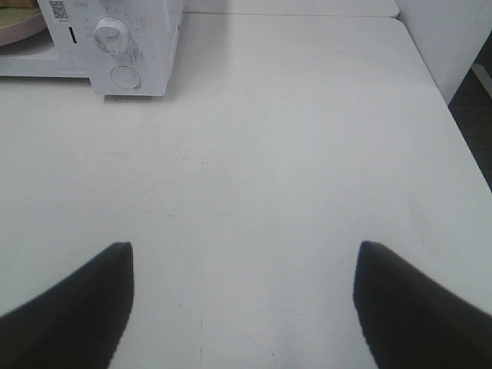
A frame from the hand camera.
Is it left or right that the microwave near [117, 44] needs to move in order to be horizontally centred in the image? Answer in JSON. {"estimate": "right"}
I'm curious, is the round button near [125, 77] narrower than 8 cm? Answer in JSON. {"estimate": true}
